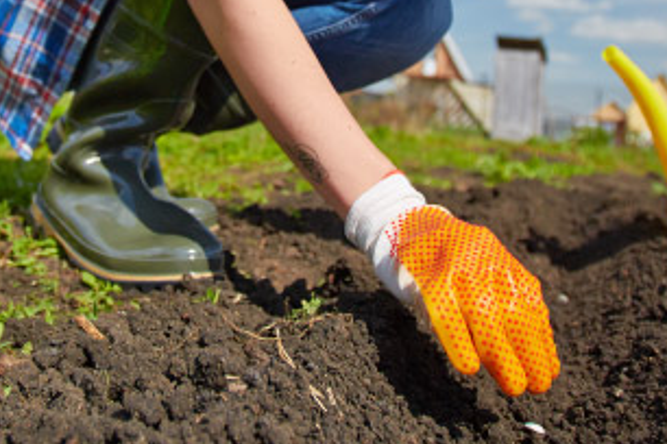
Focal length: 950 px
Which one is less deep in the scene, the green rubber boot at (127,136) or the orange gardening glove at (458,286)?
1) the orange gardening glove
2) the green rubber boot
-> 1
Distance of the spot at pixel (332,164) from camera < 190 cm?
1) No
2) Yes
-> 2
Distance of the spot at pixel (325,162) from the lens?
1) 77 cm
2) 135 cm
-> 1
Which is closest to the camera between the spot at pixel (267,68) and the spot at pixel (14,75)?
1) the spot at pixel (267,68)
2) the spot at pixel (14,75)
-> 1
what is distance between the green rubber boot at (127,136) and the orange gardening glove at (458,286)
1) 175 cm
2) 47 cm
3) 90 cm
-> 2
